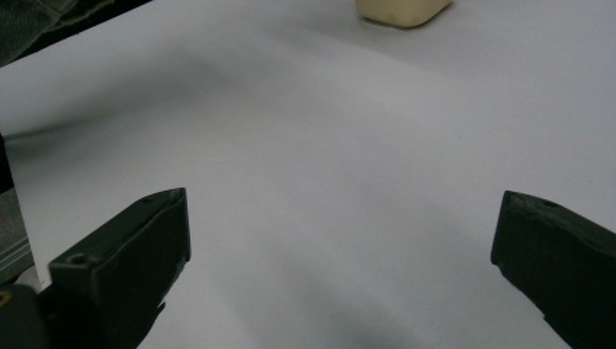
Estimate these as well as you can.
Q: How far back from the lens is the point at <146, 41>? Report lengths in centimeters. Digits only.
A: 41.1
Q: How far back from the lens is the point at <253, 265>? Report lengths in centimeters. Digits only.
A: 17.2
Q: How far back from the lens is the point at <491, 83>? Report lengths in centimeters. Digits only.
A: 22.5
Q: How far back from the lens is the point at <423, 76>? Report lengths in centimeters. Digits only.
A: 24.6
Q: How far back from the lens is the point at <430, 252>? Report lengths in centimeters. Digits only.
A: 15.6
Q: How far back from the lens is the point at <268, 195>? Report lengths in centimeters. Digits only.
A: 20.1
